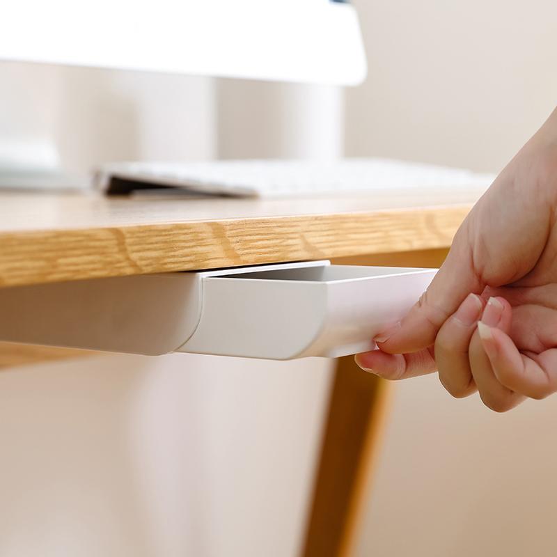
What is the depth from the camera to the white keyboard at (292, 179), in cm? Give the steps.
Edges: (94, 181), (490, 176)
Actual size across the view ≈ 21.1 cm
Apparent size = √((490 - 94)² + (181 - 176)²) = 396 px
Focal length ≈ 2170 px
Distance from the camera = focal length · actual size / apparent size = 2170 · 21.1 / 396 = 115.6 cm
